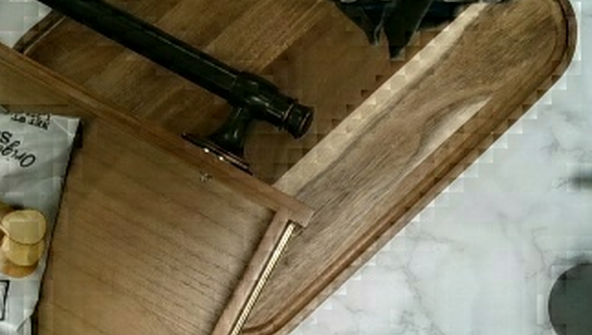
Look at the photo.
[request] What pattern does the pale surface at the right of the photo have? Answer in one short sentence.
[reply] It has grey marble-like veins on white.
[request] Find the distance between the spot at (153,70) and the camera. I need it in centimetres. Leave out the unit.
[reply] 44.0
[request] please estimate depth for the dark serving tray seen at (444,112)
I need it in centimetres. Leave out the unit.
[reply] 44.2
[request] Estimate the camera's range to the marble counter seen at (464,266). I need it in centimetres. Leave out the unit.
[reply] 45.0
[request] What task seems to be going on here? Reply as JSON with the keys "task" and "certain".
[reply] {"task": "possibly opening or closing a drawer, or moving a snack bag into or out of it", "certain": false}
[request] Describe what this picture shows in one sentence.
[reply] A wooden drawer with a dark bar handle is seen from above, with a snack bag at the left, over a wooden board or tray on a pale marble-look surface.
[request] How far do you reckon the dark serving tray seen at (444,112) is from the marble counter seen at (464,266) (centimetres)? Leave out the unit.
[reply] 12.1
